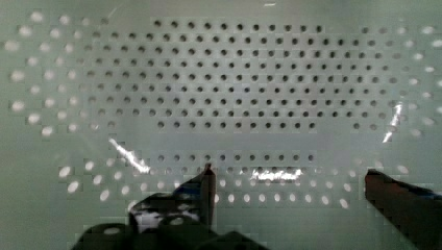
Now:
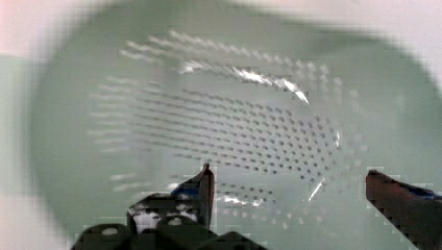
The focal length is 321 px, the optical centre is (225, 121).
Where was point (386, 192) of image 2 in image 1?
on the gripper
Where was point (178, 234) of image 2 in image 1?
on the gripper
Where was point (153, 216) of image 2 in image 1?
on the gripper
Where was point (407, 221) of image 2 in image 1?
on the gripper
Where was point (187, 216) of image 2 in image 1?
on the gripper
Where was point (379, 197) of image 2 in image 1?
on the gripper
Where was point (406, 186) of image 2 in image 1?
on the gripper
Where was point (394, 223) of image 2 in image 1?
on the gripper
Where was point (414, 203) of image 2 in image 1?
on the gripper
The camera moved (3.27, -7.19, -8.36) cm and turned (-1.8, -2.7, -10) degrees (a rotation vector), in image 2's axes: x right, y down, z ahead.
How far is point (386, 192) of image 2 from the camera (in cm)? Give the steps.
Match in image 1: it moves with the camera, so can't triangulate
Depth by eye ≈ 15.1 cm
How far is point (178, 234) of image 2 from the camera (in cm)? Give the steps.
Match in image 1: it moves with the camera, so can't triangulate
Depth by eye ≈ 9.6 cm
